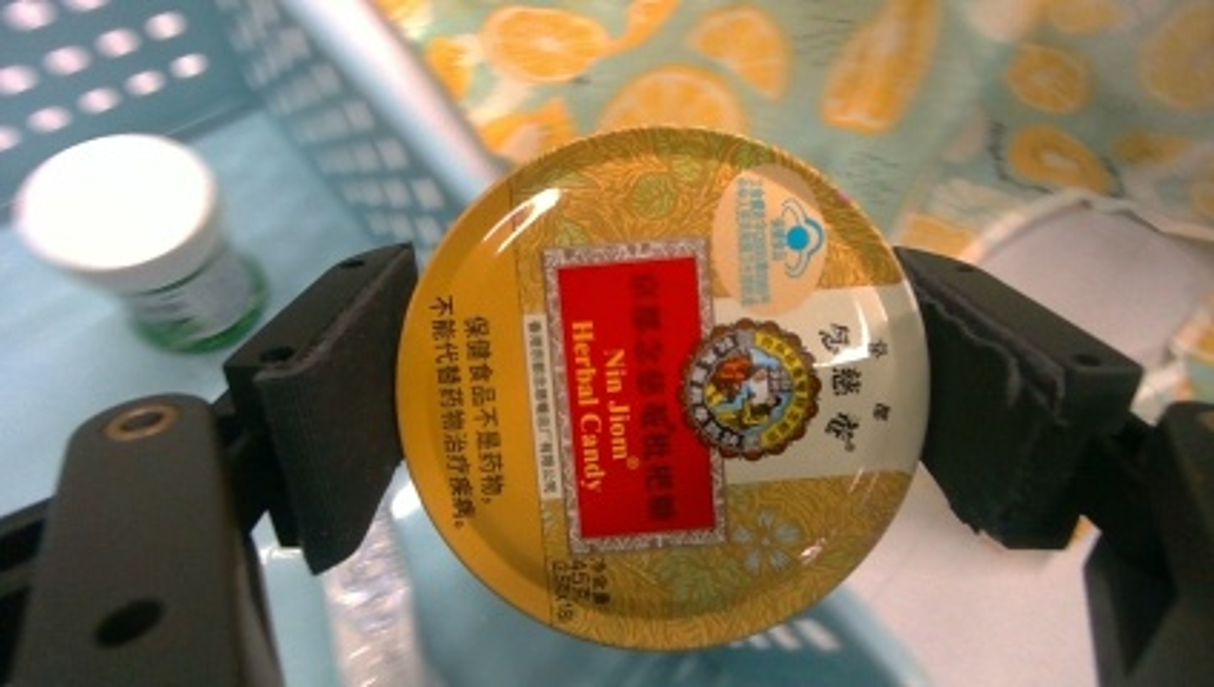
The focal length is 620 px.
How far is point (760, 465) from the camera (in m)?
0.07
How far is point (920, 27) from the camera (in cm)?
32.0
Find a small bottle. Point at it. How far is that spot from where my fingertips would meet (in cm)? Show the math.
Where the fingertips would meet: at (634, 316), depth ≈ 10.8 cm
Small bottle: at (115, 207), depth ≈ 15.1 cm
Forward = object depth - fingertip depth = 15.1 - 10.8 = 4.3 cm
Right of the fingertips ≈ -12.5 cm
Down from the fingertips ≈ -2.9 cm
Distance = √(forward² + right² + down²) = √(4.3² + (-12.5)² + (-2.9)²) = 13.5 cm
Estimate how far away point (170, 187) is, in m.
0.16
